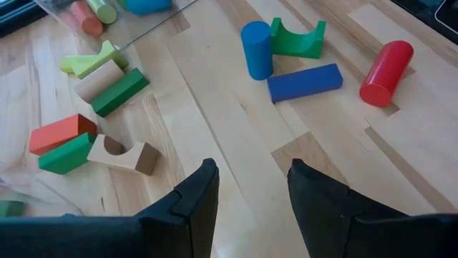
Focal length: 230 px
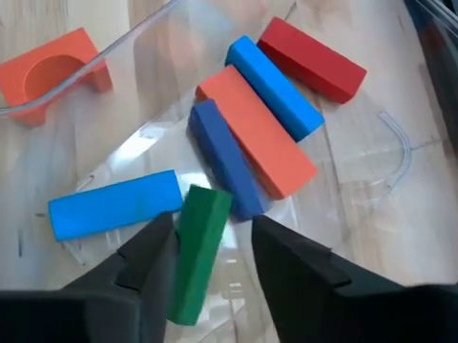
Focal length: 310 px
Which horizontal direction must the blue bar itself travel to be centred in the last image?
Right.

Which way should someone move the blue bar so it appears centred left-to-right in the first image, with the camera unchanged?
Left.

